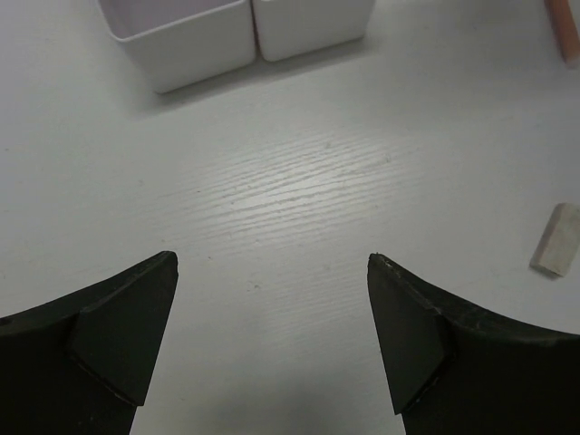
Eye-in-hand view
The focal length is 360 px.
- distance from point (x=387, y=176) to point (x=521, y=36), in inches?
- approximately 6.6 inches
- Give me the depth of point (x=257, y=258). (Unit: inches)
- approximately 10.7 inches
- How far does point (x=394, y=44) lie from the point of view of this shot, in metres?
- approximately 0.296 metres
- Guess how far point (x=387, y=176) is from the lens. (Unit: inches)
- approximately 11.0 inches
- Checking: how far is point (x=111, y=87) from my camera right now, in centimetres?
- approximately 29.6 centimetres
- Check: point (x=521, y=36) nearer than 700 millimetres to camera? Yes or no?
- yes
